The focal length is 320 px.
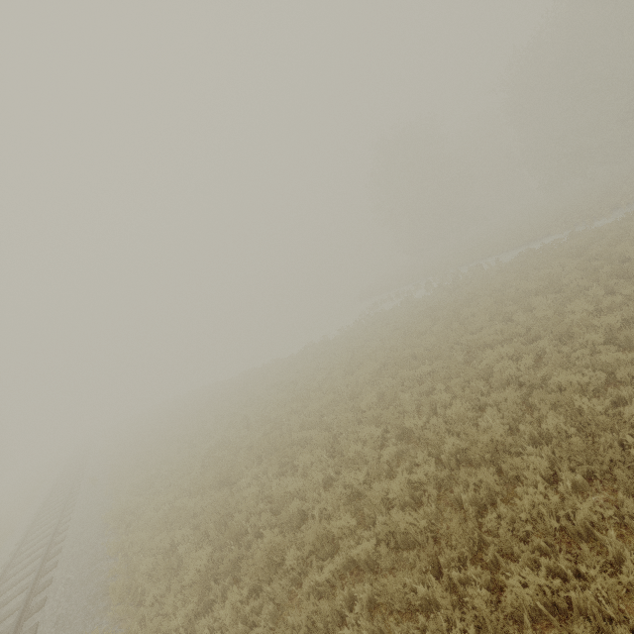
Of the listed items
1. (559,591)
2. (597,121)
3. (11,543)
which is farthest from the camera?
(597,121)

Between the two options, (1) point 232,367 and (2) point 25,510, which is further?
(1) point 232,367

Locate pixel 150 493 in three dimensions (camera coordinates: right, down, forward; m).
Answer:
(-6.71, 7.11, 12.74)

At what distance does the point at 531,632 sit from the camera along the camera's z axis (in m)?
3.48

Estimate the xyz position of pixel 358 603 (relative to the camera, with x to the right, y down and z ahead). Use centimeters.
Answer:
(63, 440, 486)

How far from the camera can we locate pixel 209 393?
32.6 m

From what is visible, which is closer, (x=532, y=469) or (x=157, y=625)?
(x=532, y=469)

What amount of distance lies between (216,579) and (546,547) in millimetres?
6727

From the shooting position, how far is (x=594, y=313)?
918cm

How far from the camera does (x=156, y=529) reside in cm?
1070

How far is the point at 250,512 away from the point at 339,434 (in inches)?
137

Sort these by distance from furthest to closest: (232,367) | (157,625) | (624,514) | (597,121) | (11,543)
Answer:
(232,367), (597,121), (11,543), (157,625), (624,514)

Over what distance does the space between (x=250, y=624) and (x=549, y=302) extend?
1261cm

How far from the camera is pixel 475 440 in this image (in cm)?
677

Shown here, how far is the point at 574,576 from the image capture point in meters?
4.04

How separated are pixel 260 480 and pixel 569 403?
8.40 metres

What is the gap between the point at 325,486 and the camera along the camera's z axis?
841cm

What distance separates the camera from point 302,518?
25.1ft

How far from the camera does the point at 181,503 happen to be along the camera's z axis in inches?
443

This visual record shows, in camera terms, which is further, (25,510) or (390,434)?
(25,510)
